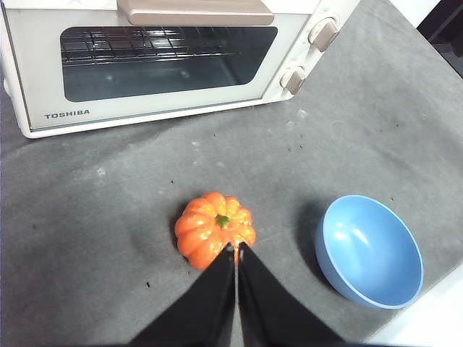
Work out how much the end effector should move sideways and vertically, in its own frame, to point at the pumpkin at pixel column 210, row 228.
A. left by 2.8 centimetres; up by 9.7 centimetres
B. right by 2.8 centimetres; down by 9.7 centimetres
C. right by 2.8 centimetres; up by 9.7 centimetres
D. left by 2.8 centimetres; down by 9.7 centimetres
D

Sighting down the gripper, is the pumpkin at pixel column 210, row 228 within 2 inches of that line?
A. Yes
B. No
B

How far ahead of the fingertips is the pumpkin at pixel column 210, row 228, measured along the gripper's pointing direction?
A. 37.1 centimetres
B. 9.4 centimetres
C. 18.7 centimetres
C

